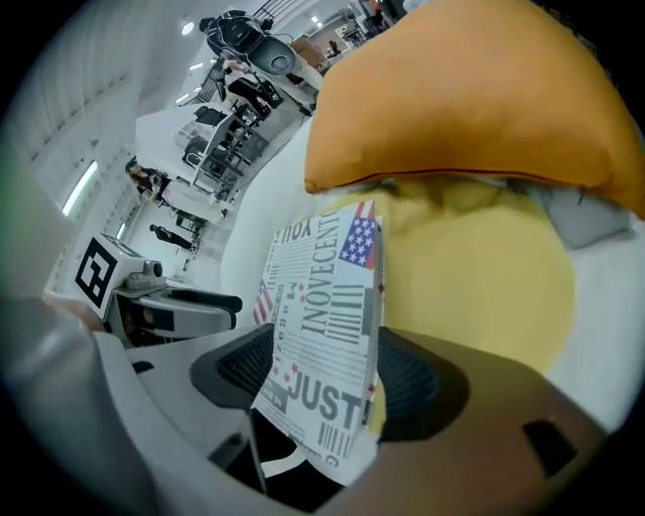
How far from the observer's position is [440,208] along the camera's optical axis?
0.15 metres

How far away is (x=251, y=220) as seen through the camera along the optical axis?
355mm

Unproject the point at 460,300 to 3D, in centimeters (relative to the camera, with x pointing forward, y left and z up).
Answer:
(11.3, -12.6, -4.3)

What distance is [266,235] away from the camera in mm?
321

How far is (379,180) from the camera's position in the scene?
225 millimetres

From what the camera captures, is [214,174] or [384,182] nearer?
[384,182]

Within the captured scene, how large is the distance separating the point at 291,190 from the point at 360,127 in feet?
0.73

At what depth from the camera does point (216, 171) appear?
2622mm

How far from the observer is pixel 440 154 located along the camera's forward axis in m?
0.11

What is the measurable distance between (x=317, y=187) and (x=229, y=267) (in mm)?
284

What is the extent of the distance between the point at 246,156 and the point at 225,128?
0.72m

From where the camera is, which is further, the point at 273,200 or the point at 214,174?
the point at 214,174

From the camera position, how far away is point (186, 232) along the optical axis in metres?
4.20

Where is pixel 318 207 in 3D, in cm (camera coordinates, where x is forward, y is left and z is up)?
(30.0, 1.4, 9.7)

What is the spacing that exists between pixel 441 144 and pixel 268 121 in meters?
2.70

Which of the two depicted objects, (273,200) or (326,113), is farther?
(273,200)

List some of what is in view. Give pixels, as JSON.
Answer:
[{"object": "book", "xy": [323, 334]}]

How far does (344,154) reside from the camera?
0.20m
